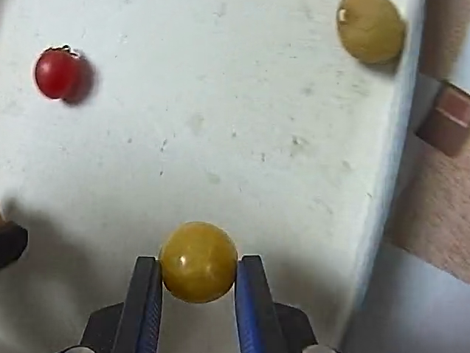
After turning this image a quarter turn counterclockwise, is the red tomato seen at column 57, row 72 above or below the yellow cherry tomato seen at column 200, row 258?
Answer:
Below
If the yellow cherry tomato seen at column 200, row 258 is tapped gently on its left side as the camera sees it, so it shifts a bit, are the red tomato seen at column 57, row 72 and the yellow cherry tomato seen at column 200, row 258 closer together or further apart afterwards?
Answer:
Further apart
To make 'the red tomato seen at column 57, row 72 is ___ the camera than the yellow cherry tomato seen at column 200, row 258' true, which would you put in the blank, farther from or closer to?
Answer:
Farther from
